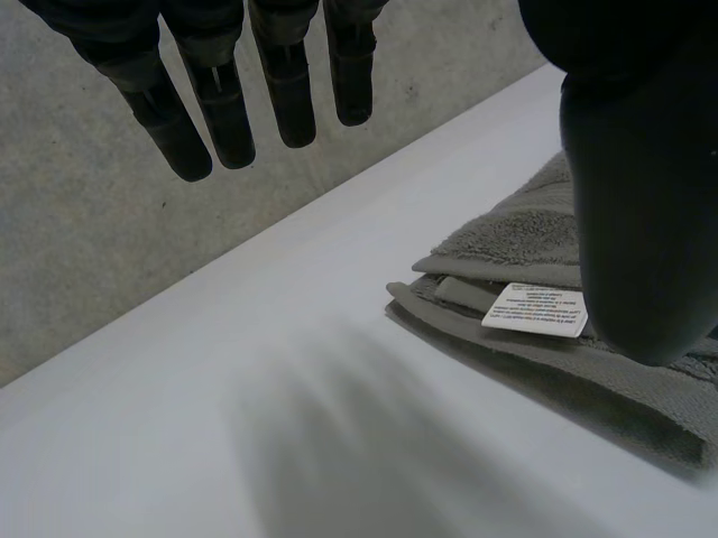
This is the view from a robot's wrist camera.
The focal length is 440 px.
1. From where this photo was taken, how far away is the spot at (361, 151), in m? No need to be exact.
0.70 m
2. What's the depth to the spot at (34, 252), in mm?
534 mm
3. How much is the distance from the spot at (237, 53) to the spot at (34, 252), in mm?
361 mm
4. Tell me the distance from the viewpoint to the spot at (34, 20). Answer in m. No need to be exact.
0.49 m
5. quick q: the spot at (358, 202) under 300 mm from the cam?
No
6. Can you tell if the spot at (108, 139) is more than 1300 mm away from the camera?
No
